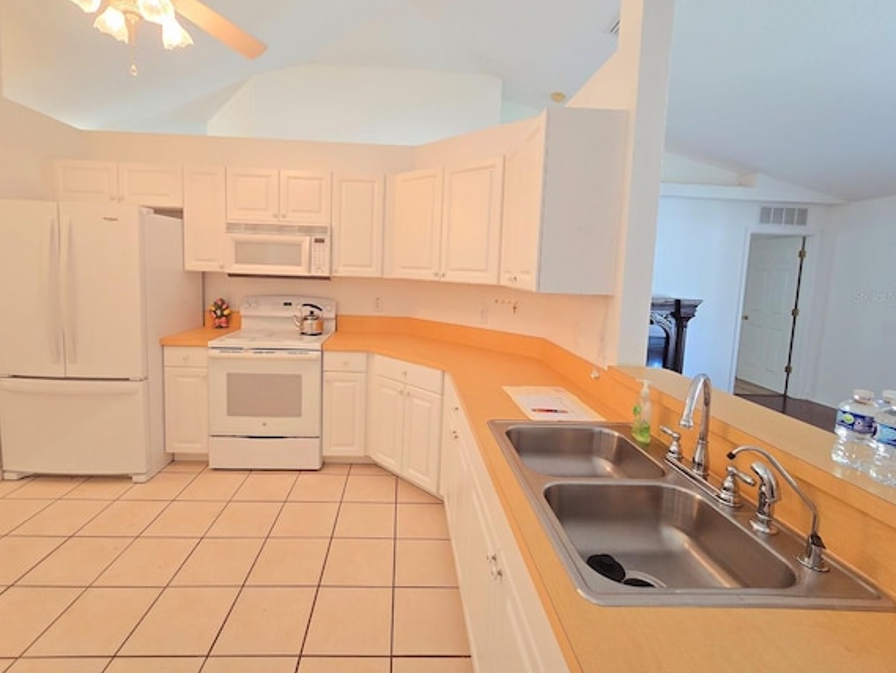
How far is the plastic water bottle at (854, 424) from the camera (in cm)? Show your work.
Edges: (859, 389), (850, 467)
Real size ~ 18.9 cm
Apparent size = sqrt((859 - 850)**2 + (467 - 389)**2) = 79 px
Focal length ~ 400 px
Depth = focal length * real size / apparent size = 400 * 18.9 / 79 = 95.7 cm
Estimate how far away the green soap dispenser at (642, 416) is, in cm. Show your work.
Edges: (644, 380), (640, 444)
Real size ~ 23.3 cm
Apparent size = sqrt((644 - 640)**2 + (444 - 380)**2) = 64 px
Depth = focal length * real size / apparent size = 400 * 23.3 / 64 = 145.6 cm
